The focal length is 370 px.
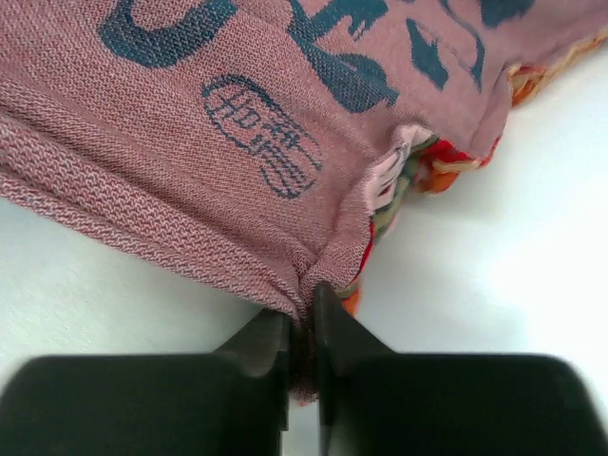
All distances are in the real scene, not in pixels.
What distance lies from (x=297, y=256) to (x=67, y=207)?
0.251 feet

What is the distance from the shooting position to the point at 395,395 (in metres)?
0.032

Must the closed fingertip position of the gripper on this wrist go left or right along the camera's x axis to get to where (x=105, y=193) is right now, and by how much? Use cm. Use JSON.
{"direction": "left", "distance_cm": 5.2}

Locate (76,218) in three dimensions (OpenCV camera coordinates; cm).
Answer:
(-5.9, -0.3, 9.4)

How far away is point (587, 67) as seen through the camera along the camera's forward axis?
1.191 feet

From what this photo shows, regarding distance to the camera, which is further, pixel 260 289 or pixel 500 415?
pixel 260 289

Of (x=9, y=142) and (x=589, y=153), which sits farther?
(x=589, y=153)

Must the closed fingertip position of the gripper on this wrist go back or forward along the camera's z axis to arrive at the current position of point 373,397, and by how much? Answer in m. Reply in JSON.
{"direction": "back", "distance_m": 0.115}

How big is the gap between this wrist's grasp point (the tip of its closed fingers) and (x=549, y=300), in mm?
276

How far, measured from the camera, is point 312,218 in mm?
156

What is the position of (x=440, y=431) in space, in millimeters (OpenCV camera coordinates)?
(11, 16, 30)

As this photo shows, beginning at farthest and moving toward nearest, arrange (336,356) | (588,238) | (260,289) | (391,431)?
(588,238) > (260,289) > (336,356) > (391,431)

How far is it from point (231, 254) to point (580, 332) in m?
0.332

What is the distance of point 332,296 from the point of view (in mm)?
123

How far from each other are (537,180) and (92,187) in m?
0.386

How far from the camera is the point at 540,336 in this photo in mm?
314

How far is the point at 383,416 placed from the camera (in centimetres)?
3.1

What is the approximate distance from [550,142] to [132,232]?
1.316 ft

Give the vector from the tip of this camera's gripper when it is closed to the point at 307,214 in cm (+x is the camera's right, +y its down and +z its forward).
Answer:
(0.1, -3.0, 0.6)

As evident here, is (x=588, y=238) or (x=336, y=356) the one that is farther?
(x=588, y=238)

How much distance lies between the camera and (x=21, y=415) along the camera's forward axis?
1.22 inches

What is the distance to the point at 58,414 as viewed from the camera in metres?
0.031

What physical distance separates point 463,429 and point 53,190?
10.5cm

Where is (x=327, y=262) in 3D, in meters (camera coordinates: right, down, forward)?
(0.007, 0.013, 0.148)

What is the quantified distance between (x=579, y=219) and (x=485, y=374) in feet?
1.278

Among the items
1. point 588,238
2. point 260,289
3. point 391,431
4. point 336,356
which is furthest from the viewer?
point 588,238

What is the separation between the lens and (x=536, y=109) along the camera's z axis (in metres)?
0.375
